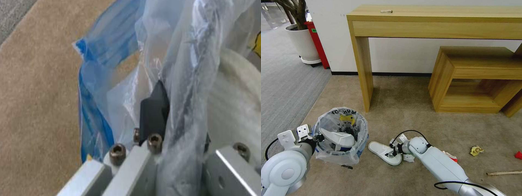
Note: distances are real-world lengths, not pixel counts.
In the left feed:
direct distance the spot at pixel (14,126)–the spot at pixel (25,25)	9 in
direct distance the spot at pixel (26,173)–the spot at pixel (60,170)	3 in
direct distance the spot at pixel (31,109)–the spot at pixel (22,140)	2 in
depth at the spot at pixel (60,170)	17 in
